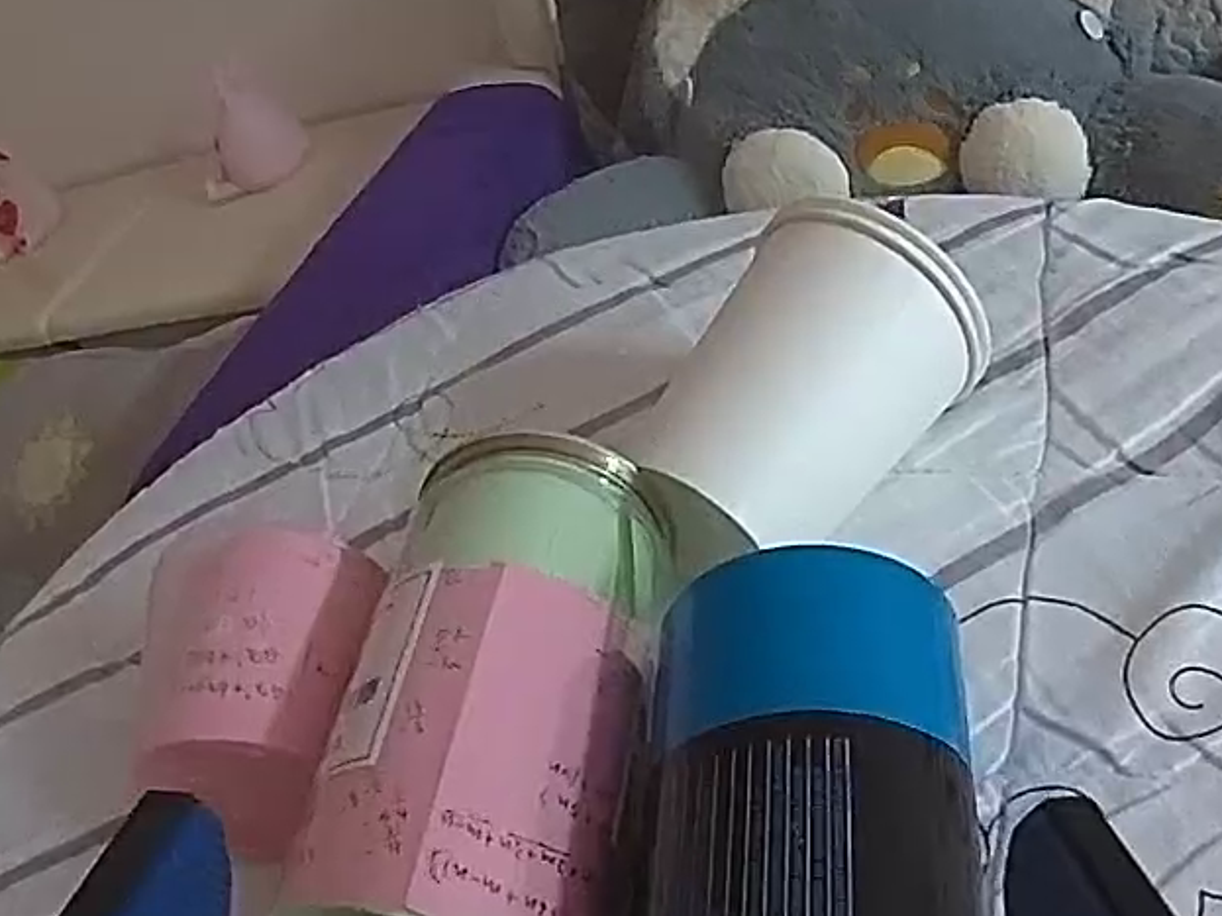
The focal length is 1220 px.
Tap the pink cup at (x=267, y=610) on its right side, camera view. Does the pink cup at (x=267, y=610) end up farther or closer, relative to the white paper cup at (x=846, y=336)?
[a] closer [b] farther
[b]
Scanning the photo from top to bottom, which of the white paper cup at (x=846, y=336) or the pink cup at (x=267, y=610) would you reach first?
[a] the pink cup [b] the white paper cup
[b]
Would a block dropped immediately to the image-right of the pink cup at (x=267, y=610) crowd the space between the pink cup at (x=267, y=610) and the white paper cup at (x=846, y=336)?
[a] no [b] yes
[b]
